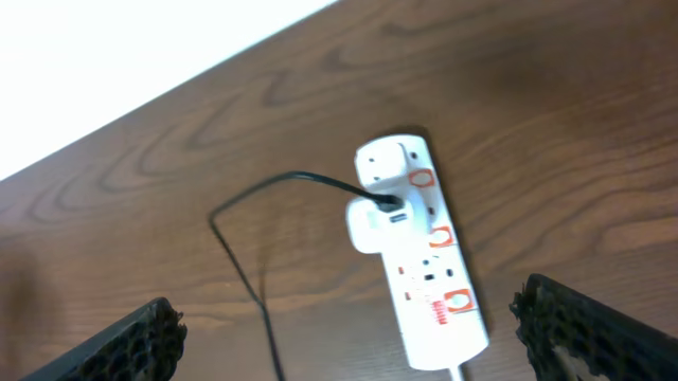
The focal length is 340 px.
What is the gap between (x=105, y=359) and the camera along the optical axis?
0.069 meters

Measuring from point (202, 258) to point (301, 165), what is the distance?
0.570ft

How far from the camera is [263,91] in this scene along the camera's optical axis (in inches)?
17.48

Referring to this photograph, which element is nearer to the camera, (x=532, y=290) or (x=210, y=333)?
(x=532, y=290)

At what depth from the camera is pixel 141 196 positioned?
50.0cm

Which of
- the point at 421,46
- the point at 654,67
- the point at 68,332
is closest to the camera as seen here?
the point at 654,67

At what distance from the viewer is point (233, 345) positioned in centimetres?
38.6

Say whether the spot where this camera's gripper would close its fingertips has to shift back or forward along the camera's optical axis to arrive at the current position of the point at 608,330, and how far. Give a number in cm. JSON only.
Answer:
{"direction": "back", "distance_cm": 3.1}

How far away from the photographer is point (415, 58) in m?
0.365

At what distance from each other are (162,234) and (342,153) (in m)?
0.278

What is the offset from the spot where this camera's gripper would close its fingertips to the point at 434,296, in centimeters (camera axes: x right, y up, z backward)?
(8.3, -5.5, -19.1)

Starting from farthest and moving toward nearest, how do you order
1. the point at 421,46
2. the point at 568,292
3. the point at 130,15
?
the point at 130,15, the point at 421,46, the point at 568,292

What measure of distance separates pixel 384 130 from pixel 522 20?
167 millimetres

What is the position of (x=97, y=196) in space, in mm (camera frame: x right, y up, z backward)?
(-379, -12, -544)

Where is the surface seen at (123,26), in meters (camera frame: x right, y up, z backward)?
(-0.257, 0.196, -0.411)

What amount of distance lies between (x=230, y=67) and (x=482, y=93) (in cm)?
33.3

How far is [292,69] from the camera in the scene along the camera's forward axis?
1.412 ft

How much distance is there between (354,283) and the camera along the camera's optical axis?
1.126ft

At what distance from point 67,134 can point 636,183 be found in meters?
0.777

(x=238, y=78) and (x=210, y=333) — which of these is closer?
(x=210, y=333)

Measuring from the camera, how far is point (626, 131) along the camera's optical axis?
277mm

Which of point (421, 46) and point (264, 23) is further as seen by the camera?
point (264, 23)

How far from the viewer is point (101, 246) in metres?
0.516

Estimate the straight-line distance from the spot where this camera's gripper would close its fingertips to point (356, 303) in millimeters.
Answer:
257

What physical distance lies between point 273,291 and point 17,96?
1.540 ft

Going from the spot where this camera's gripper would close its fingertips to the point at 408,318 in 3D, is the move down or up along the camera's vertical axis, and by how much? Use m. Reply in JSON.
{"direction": "down", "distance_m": 0.075}

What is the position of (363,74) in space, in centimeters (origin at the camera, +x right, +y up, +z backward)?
(3.2, 12.9, -38.7)
